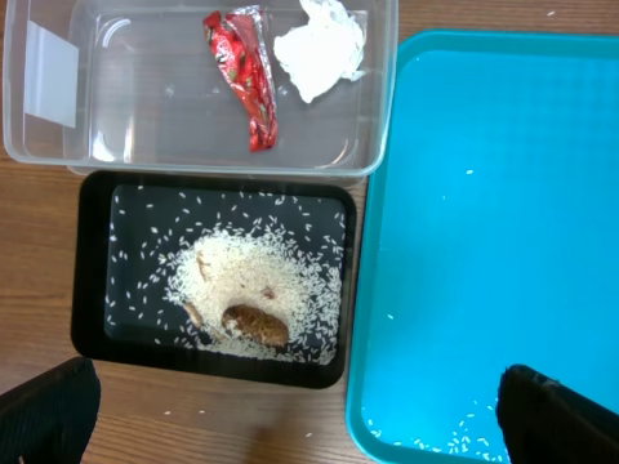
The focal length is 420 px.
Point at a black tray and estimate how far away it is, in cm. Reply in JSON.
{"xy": [116, 337], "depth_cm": 44.3}
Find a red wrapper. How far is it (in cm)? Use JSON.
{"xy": [231, 32], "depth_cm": 39.2}
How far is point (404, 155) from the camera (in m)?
0.402
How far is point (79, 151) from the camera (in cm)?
42.4
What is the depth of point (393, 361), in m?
0.407
